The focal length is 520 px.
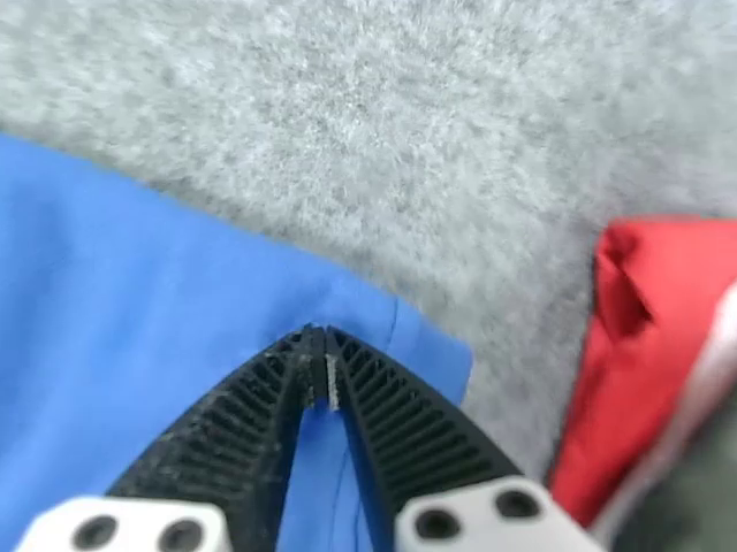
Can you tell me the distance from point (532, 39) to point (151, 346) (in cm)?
13.5

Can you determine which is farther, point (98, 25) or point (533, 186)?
point (533, 186)

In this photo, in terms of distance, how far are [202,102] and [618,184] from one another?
126 mm

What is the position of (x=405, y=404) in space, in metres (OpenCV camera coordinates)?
(0.009, 0.027, 0.104)

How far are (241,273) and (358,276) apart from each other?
1.38 inches

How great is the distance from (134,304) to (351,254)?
0.059m

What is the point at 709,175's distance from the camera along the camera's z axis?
16.9 centimetres

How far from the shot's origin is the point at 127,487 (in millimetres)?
83

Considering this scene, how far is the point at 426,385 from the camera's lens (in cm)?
10.7

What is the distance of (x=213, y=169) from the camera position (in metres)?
0.141

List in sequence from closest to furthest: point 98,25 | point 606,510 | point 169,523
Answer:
point 169,523 < point 98,25 < point 606,510

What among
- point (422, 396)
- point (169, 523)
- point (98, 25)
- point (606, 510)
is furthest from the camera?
point (606, 510)

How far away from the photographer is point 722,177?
169 millimetres

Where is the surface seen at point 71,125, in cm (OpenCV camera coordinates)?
(-7.3, -3.6, 13.3)

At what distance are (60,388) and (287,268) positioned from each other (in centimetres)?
6.3

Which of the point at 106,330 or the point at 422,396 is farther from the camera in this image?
the point at 106,330

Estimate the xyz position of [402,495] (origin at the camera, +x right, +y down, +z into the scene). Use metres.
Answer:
(0.006, 0.036, 0.083)

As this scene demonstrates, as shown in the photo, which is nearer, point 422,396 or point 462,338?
point 422,396

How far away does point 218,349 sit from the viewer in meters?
0.135

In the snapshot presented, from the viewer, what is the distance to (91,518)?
0.243 feet

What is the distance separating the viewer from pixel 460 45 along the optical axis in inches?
5.83

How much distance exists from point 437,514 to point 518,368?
9.8 centimetres

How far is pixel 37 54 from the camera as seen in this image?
0.129 meters
